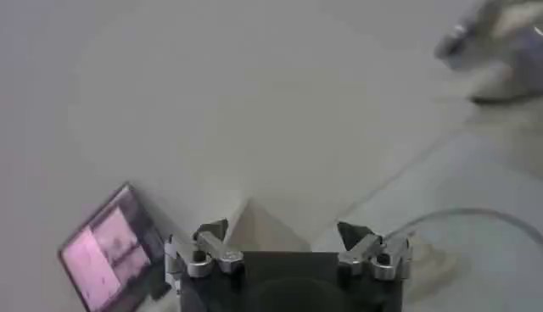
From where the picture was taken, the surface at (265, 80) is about 666 mm away.
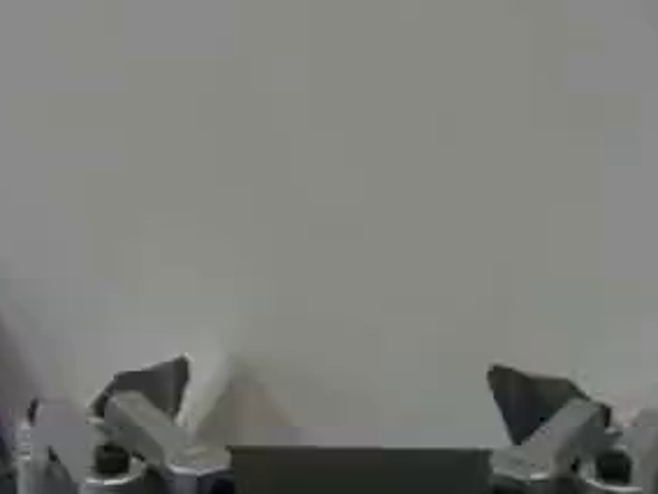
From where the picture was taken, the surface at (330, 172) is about 729 mm away.
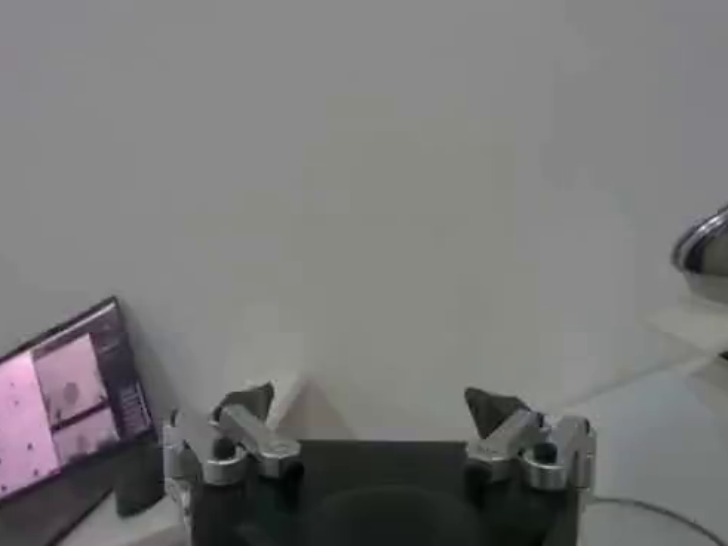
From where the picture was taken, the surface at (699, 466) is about 496 mm away.
